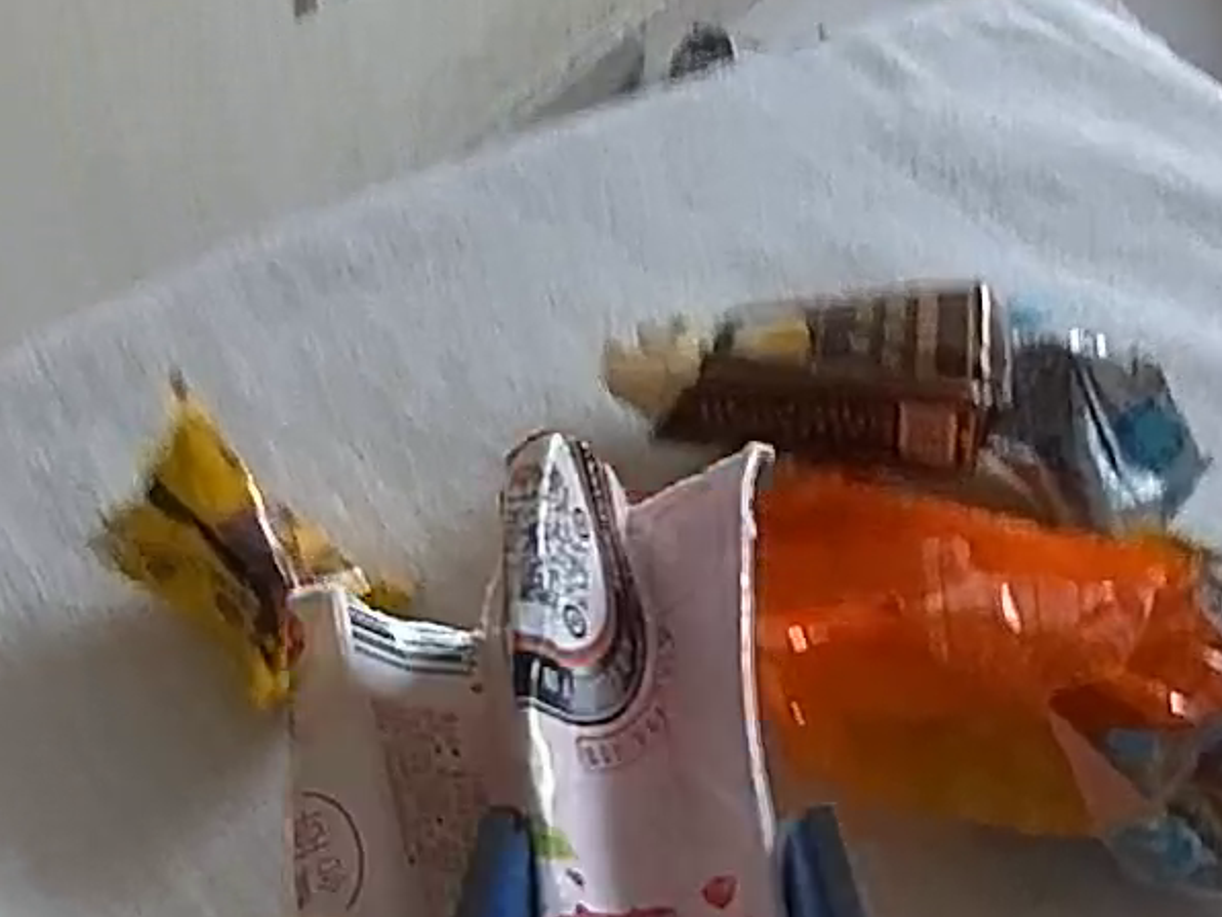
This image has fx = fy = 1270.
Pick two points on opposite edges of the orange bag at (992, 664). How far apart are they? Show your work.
Actual size ≈ 5.9 cm
Edges: (967, 819), (1017, 517)
Size in the image = sqrt((1017 - 967)^2 + (819 - 517)^2) = 306 px
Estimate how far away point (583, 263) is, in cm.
34.8
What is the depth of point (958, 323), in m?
0.28
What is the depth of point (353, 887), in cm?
12.9
